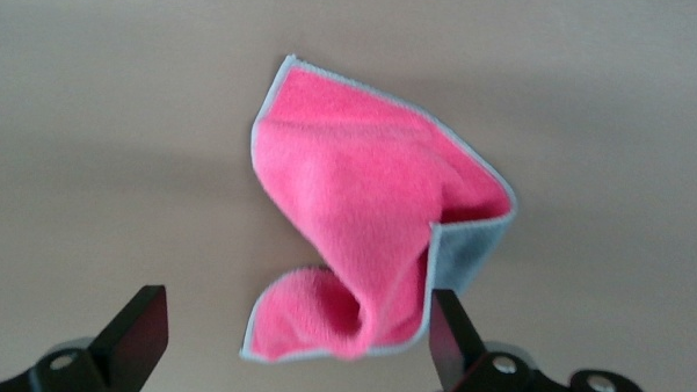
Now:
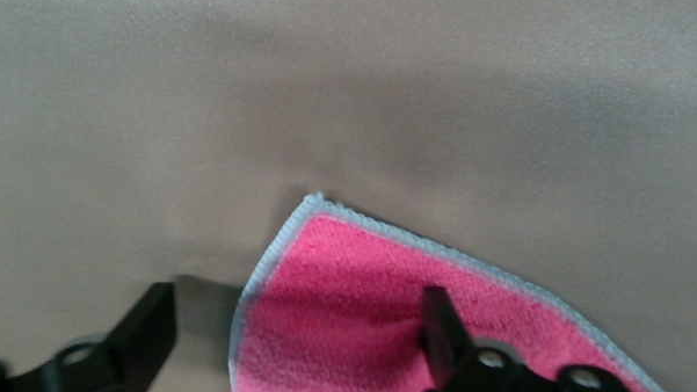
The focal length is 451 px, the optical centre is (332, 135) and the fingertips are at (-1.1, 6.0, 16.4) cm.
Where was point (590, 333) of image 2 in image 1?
[442, 128]
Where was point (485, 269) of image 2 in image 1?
[385, 95]
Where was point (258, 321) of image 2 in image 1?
[264, 129]
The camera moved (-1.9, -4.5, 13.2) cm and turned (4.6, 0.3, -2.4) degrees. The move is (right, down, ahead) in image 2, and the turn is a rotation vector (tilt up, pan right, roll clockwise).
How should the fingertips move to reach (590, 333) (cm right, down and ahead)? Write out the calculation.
In image 1: (442, 128)
Lens distortion: small
With the camera's turn undone = (442, 128) rotated by (-4.6, -0.3, 2.4) degrees = (439, 169)
Disparity in y = 169 − 333 = -164 px
Pixels from centre = 169 − 135 = 34 px
Depth = (focal length × move down − pixels from centre × move ahead) / disparity = (451 × (-4.5) − 34 × 13.2) / (-164) = (-2029.5 − 448.8) / (-164) = -2478.3 / (-164) = 15.1 cm
Right of the camera ≈ 8.8 cm
Down from the camera ≈ 6.7 cm
From the fingertips = (right, down, depth) − fingertips = (8.8, 6.7, 15.1) − (-1.1, 6.0, 16.4) = (9.9, 0.7, -1.3) cm
Would the fingertips close on that exact spot? no
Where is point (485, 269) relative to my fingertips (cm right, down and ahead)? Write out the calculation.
In image 1: (385, 95)
Lens distortion: small
With the camera's turn undone = (385, 95) rotated by (-4.6, -0.3, 2.4) degrees = (383, 134)
Disparity in y = 134 − 269 = -135 px
Pixels from centre = 134 − 135 = -1 px
Depth = (focal length × move down − pixels from centre × move ahead) / disparity = (451 × (-4.5) − (-1) × 13.2) / (-135) = (-2029.5 − (-13.2)) / (-135) = -2016.3 / (-135) = 14.9 cm
Right of the camera = (x − centre x) × depth / focal length = (485 − 332) × 14.9 / 451 = 5.1 cm
Down from the camera = (y − centre y) × depth / focal length = (269 − 135) × 14.9 / 451 = 4.4 cm
From the fingertips = (right, down, depth) − fingertips = (5.1, 4.4, 14.9) − (-1.1, 6.0, 16.4) = (6.2, -1.6, -1.5) cm
Would the fingertips close on that exact spot? no
